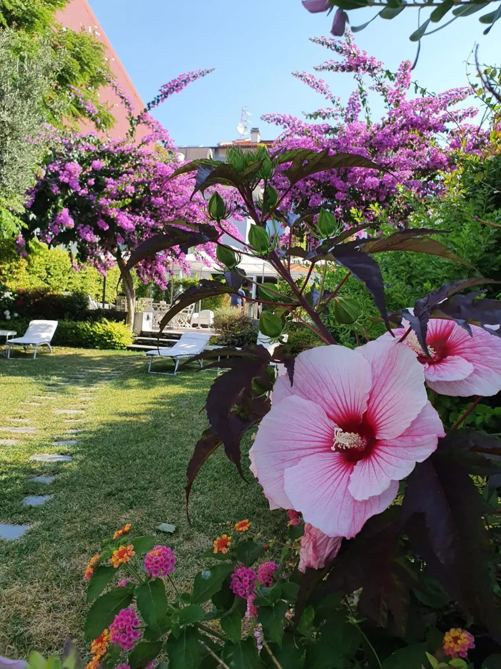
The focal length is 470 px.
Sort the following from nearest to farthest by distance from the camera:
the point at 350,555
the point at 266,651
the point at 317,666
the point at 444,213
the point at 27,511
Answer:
the point at 350,555 → the point at 317,666 → the point at 266,651 → the point at 444,213 → the point at 27,511

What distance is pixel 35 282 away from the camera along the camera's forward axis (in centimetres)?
1326

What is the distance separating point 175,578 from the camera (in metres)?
2.24

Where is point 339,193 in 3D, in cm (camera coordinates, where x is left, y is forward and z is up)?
(-148, 789, 236)

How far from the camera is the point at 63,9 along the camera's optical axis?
1128 centimetres

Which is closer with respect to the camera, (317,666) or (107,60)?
(317,666)

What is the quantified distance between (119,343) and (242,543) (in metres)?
12.0

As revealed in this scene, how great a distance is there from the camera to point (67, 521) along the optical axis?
9.43 ft

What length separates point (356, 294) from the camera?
2.19m

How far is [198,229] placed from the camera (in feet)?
1.96

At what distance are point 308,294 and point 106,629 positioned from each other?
2.76 feet

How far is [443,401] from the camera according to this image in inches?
61.7

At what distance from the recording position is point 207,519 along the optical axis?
2953mm

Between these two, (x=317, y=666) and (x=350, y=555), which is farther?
(x=317, y=666)

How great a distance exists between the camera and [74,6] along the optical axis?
44.3ft

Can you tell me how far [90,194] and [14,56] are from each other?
290 centimetres

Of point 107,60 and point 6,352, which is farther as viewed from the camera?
point 107,60

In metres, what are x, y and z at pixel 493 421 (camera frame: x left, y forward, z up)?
(-0.81, 1.57, -0.29)

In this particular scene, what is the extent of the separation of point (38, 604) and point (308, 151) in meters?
2.29

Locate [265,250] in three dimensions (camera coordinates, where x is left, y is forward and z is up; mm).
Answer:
(-18, 564, 101)

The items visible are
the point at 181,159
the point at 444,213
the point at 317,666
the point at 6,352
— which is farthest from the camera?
the point at 181,159

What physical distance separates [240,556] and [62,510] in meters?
2.53

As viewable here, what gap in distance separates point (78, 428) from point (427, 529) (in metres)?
5.12
